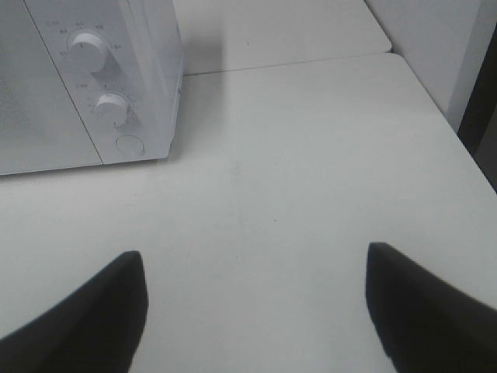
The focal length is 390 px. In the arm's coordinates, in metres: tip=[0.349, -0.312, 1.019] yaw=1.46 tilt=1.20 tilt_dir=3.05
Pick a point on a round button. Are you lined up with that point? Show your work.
Round button: at (88, 50)
Going straight down, the gripper lands: below the picture
Gap right in the picture ≈ -0.161 m
Gap up in the picture ≈ 0.318 m
Picture right, in the arm's axes = (cos(yaw), sin(yaw)) = (cos(1.46), sin(1.46)) = (0.111, 0.994)
Picture up, in the arm's axes = (-sin(yaw), cos(yaw)) = (-0.994, 0.111)
Move = gap right · picture right + gap up · picture up = -0.161 · (0.111, 0.994) + 0.318 · (-0.994, 0.111) = (-0.334, -0.125) m
New position = tip + move = (0.349, -0.312) + (-0.334, -0.125) = (0.015, -0.437) m
Distance to move = √((-0.334)² + (-0.125)²) = 0.357 m
Lined up (within 0.02 m)? 0.357 ≥ 0.02, so no
